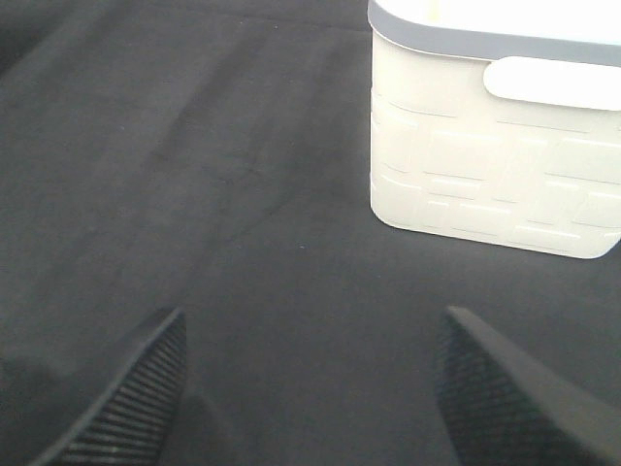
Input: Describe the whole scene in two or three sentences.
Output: A pale, off-white container with a grey band near its top and grooved sides sits at the upper right on a dark, slightly creased surface. Two blurry, ridged gripper fingers reach in from the bottom edge. The rest of the surface is mostly bare.
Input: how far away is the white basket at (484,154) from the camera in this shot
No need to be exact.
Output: The camera is 35 cm from the white basket at (484,154).
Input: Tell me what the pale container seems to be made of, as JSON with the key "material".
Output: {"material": "plastic"}
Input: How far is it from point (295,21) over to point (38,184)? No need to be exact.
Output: roughly 41 cm
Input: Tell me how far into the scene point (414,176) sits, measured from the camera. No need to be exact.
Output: 38 cm.
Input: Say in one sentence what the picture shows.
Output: The picture shows a gripper's view of a light-coloured container resting on a dark surface.
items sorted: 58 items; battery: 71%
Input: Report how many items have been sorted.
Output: 58 items have been sorted.
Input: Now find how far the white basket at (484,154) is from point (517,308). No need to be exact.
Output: It's about 13 cm.
